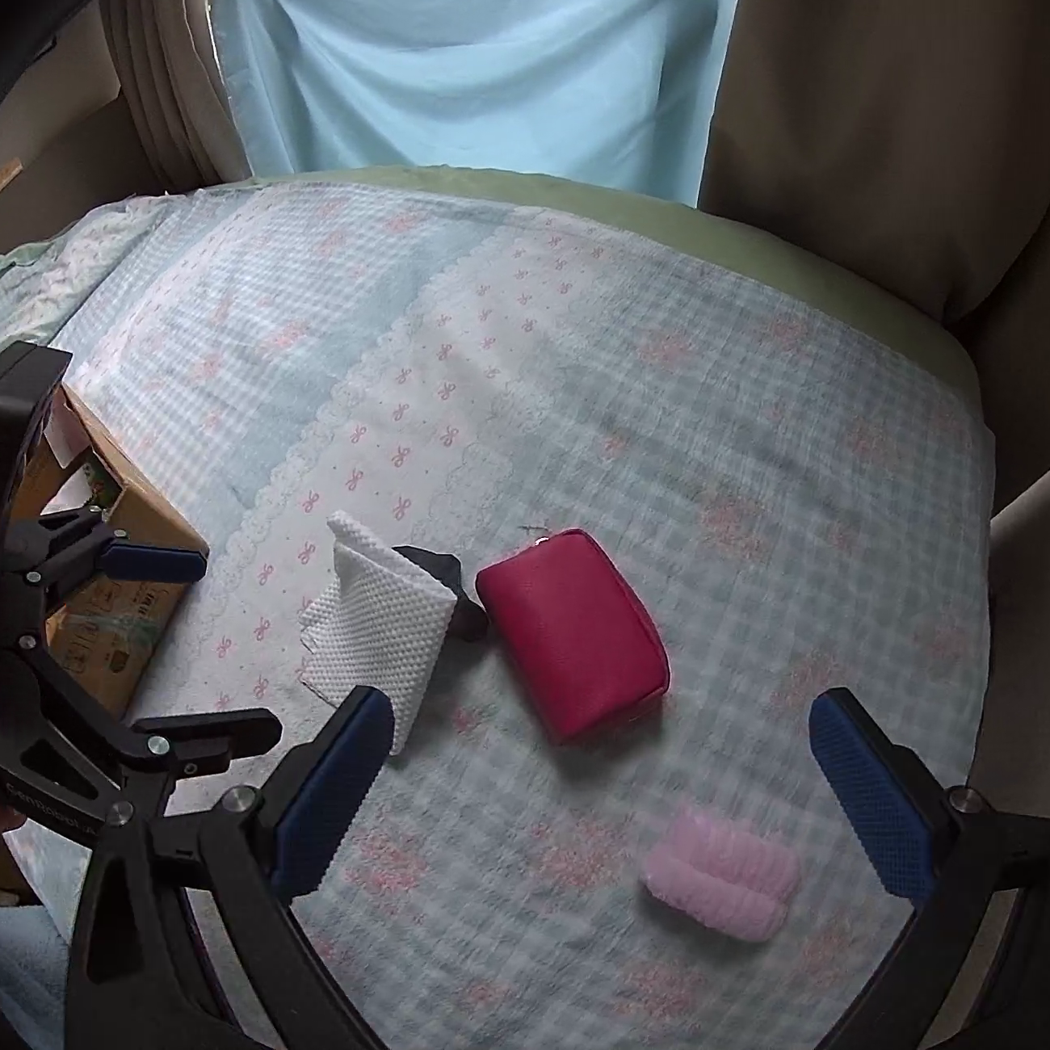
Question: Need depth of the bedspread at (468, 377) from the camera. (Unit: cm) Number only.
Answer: 35.1

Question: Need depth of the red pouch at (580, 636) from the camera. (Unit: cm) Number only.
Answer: 24.0

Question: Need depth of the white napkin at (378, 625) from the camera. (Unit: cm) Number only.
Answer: 24.3

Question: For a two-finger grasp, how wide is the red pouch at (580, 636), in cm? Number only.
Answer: 7.0

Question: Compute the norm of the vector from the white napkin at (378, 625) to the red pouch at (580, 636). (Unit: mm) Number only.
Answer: 108

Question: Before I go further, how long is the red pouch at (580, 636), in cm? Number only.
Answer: 10.0

